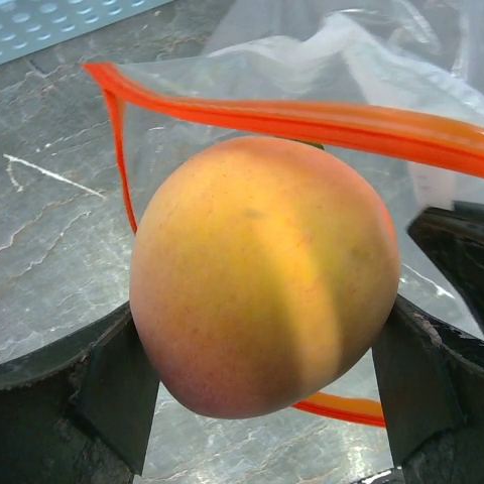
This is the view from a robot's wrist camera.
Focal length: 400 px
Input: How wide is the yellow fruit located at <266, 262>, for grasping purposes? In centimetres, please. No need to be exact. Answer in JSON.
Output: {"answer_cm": 7}
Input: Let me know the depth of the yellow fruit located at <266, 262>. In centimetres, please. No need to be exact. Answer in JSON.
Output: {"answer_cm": 9}
